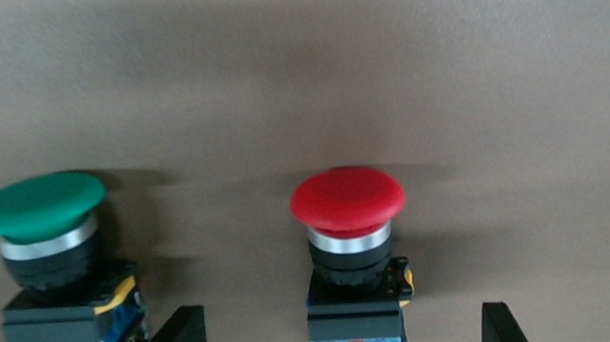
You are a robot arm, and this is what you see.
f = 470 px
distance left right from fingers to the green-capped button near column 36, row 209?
4.1 inches left, roughly.

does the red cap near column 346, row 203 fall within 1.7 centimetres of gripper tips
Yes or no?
No

